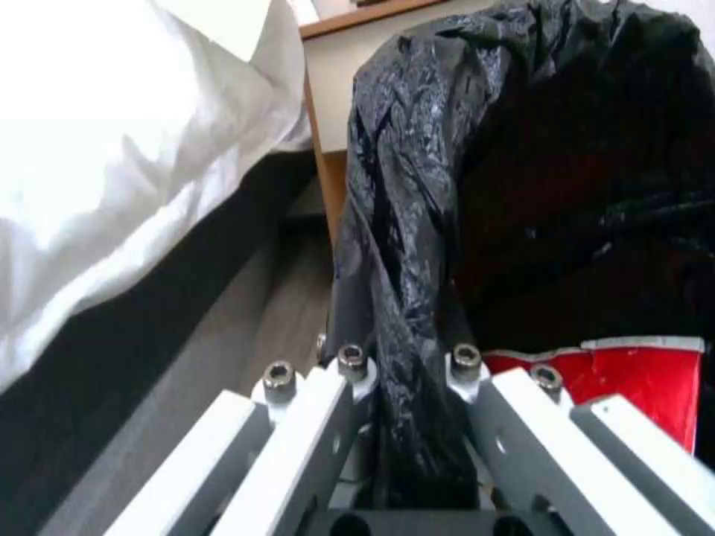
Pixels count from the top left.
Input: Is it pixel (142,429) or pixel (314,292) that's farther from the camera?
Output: It's pixel (314,292).
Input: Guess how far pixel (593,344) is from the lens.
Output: About 21.4 centimetres.
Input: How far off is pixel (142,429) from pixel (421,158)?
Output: Estimated: 42.3 centimetres.
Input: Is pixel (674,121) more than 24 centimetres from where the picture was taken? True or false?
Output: False.
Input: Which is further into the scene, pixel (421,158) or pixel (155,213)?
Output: It's pixel (155,213).
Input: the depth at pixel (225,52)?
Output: 42.6 centimetres or so.
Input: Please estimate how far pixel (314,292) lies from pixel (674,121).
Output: Around 75.8 centimetres.
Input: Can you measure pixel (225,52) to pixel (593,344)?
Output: About 43.0 centimetres apart.
